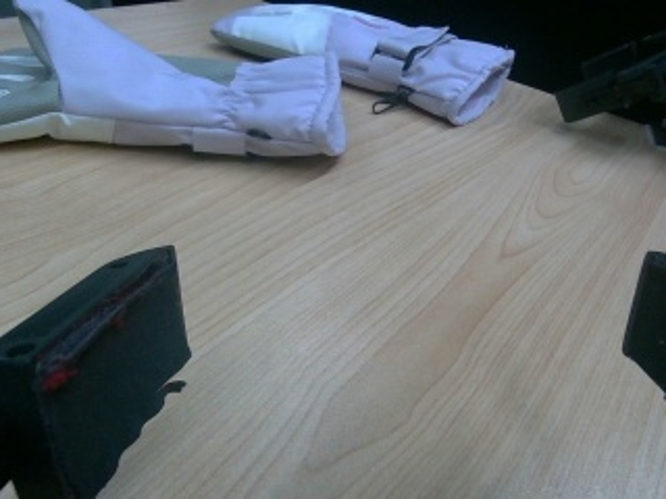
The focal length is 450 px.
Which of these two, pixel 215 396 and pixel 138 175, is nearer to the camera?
pixel 215 396

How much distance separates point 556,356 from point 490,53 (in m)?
0.249

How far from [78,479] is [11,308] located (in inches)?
4.96

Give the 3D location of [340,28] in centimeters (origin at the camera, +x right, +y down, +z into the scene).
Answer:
(0.6, -17.2, 34.9)

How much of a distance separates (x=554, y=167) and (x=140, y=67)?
0.249m

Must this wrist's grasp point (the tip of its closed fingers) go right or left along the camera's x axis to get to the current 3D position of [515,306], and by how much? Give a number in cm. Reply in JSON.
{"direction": "right", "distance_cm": 5.7}

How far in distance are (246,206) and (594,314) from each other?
16.2 cm

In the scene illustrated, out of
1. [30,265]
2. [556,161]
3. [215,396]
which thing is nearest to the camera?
[215,396]

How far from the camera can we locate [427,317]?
172mm

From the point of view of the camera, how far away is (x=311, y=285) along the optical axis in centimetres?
18.1

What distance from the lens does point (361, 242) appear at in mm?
205

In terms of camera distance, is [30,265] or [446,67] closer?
[30,265]

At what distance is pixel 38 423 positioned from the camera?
58 mm

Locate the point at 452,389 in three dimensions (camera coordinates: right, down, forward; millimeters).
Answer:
(40, 46, 147)

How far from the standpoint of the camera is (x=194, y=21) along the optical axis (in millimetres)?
464

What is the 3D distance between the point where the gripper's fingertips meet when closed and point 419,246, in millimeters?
98

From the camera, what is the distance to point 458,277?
19.1cm

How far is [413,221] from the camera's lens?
0.222m

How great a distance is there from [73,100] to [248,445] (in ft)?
0.655

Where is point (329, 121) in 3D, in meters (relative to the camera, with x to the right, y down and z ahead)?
(-0.001, -0.066, 0.233)

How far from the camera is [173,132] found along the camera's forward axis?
0.240m

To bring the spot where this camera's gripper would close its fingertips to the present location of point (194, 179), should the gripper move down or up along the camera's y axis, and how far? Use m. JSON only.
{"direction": "up", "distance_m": 0.038}

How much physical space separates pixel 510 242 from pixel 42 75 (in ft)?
0.894

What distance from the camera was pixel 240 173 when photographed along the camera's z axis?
9.62 inches

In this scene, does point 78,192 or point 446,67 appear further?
point 446,67

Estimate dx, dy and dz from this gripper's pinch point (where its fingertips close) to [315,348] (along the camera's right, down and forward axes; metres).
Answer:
(-0.023, 0.032, 0.046)

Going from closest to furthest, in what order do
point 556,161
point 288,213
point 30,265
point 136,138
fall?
1. point 30,265
2. point 288,213
3. point 136,138
4. point 556,161
